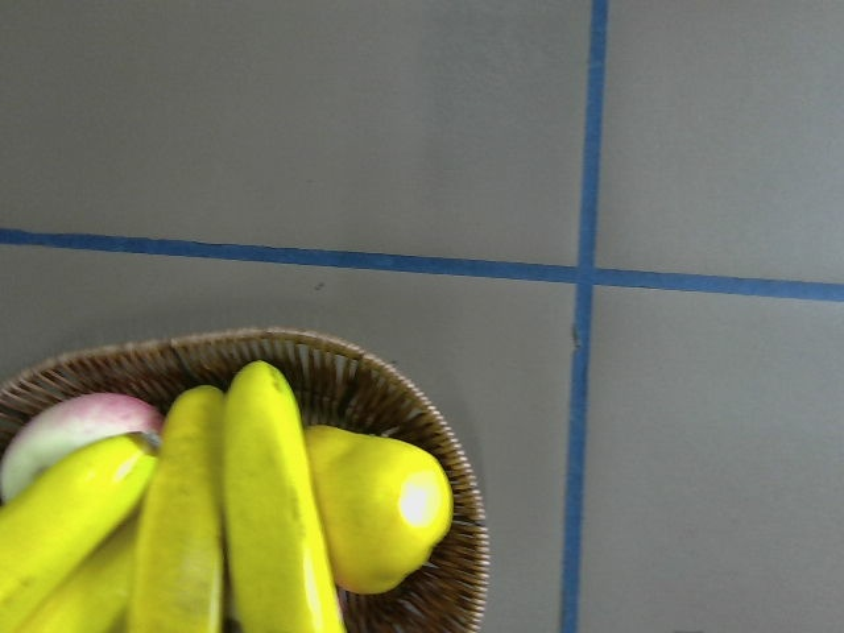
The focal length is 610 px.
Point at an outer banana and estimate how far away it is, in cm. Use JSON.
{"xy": [282, 583], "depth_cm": 25.7}
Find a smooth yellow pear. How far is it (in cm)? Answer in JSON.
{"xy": [383, 488], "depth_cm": 28.6}
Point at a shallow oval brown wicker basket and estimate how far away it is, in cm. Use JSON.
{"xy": [347, 388], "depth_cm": 34.6}
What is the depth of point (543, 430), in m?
0.358
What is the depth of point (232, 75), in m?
0.388
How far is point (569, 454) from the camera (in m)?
0.356
